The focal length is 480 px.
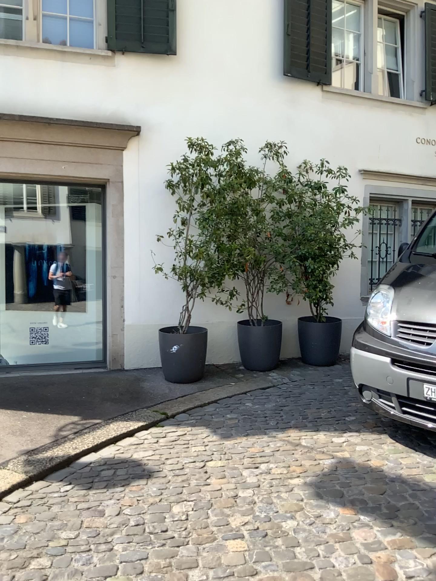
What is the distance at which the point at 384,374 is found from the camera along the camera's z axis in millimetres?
3430

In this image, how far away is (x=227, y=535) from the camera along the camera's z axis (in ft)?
7.67

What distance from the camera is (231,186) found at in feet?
16.2

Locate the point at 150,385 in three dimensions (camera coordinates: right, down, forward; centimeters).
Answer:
(-70, 98, 489)

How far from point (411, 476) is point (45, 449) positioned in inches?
94.9

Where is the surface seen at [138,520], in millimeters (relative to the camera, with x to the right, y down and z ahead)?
(-417, 1198, 2506)

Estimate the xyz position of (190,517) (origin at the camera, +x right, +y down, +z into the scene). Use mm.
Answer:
(-146, 1188, 2510)

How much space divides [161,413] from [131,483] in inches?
47.8

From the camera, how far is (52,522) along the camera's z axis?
2500 millimetres

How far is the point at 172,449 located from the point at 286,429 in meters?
0.92

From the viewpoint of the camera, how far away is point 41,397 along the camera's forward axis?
4520 mm

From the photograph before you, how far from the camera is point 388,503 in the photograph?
2.58 meters

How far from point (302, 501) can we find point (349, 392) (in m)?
2.15

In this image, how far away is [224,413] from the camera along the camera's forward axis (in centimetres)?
414

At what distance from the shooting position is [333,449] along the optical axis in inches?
131

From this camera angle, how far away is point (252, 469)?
3047 mm
